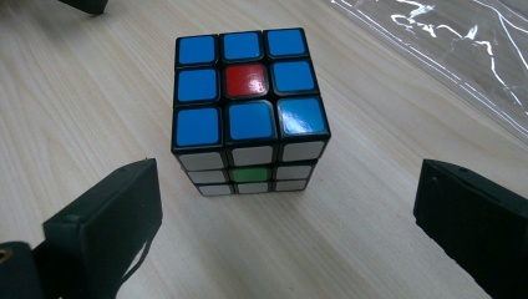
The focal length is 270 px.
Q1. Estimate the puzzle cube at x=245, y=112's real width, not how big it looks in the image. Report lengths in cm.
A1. 5.5cm

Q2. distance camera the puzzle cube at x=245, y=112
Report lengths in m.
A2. 0.098m

